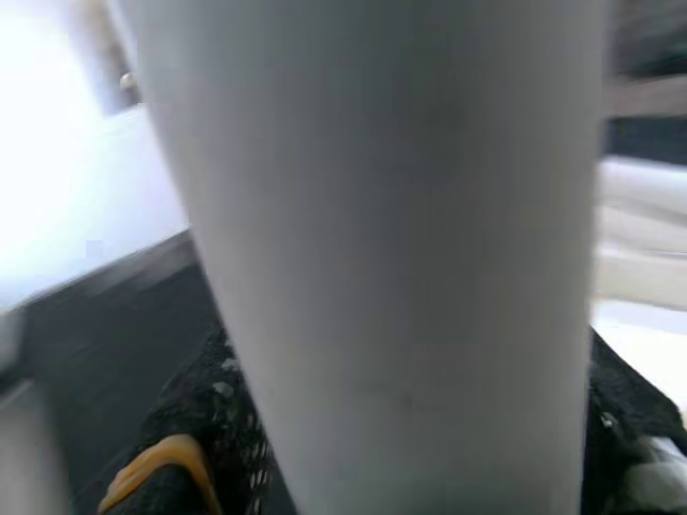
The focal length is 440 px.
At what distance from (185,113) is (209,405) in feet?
0.13

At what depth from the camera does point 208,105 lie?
4.9cm

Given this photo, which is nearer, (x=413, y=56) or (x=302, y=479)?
(x=413, y=56)

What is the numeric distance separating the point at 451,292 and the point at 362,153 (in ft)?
0.07

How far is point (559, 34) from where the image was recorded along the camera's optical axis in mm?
45

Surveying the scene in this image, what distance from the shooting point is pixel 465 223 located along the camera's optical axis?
0.05 metres

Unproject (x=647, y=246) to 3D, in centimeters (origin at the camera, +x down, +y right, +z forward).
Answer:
(-0.5, 23.0, 32.6)

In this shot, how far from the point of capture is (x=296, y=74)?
0.143 ft

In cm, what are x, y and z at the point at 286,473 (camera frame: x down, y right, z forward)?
(3.4, -0.9, 6.6)

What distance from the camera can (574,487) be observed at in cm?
6.3

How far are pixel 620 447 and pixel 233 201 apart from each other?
60mm

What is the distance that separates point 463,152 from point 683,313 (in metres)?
0.30

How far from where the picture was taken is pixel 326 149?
4.6cm

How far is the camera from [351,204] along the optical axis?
48mm

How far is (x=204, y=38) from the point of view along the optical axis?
0.04 meters

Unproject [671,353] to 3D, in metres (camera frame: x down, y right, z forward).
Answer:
(0.056, 0.180, 0.237)

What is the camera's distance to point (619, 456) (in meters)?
0.06

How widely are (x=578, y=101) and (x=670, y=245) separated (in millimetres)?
346

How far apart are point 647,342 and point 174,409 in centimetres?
27.1
